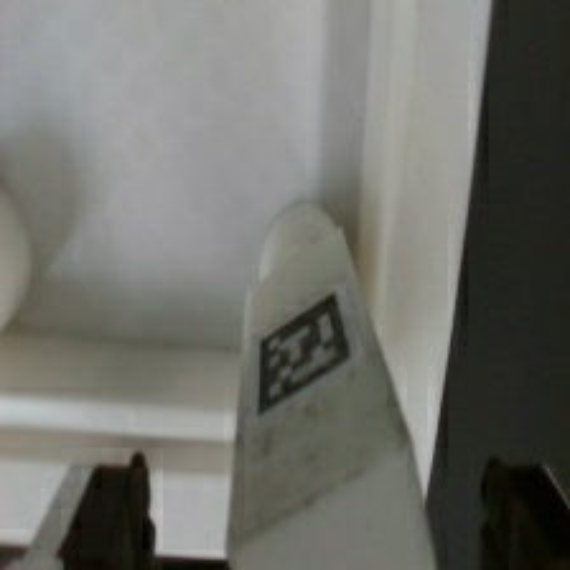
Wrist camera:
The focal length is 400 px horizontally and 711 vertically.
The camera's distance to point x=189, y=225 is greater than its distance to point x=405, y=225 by 1 inch.
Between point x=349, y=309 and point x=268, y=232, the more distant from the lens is point x=268, y=232.
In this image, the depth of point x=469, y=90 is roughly 4 inches.
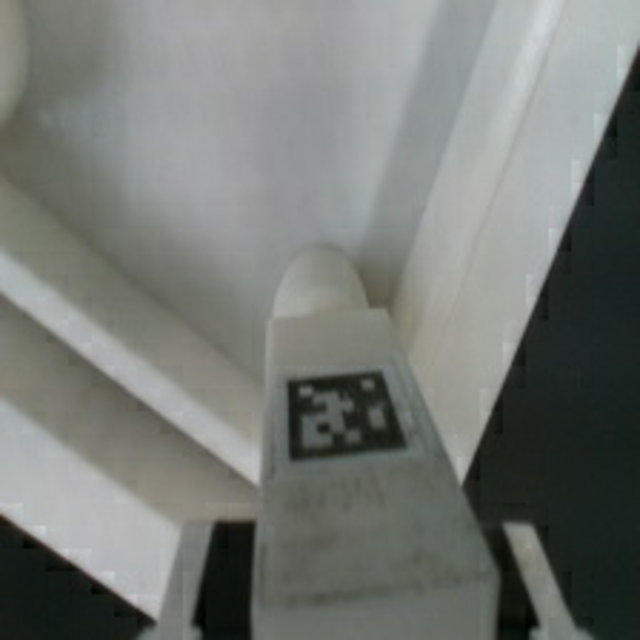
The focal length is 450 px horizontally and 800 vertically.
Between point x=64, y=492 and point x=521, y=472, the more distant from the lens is point x=521, y=472.
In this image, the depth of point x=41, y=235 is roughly 5 inches.
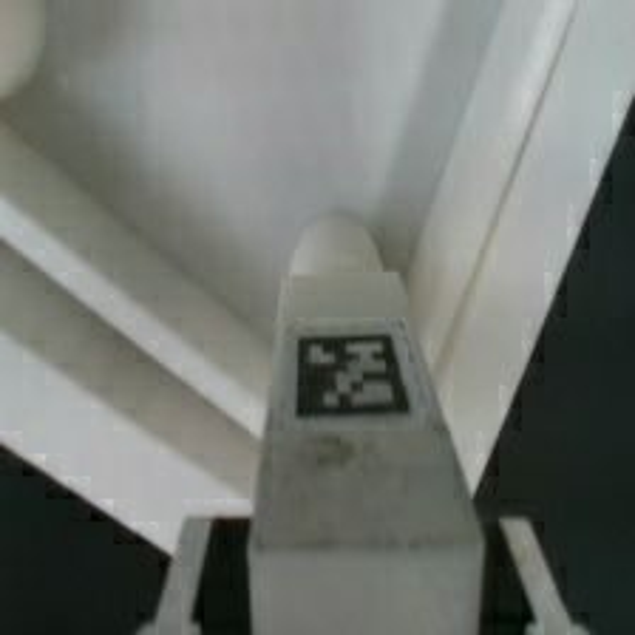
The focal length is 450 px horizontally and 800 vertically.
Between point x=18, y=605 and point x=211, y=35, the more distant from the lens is point x=18, y=605.
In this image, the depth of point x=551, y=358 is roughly 6 inches.
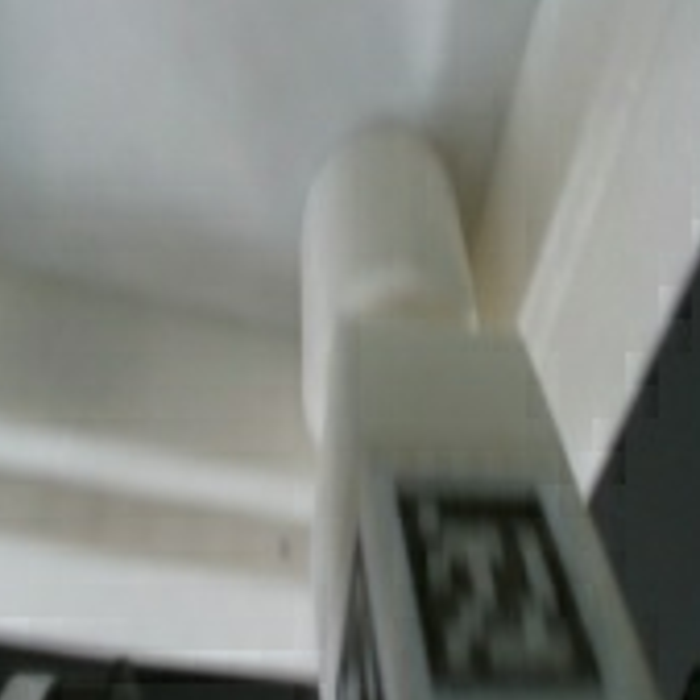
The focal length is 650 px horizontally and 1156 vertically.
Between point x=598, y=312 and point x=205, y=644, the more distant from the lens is point x=205, y=644.
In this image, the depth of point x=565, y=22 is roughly 4 inches.
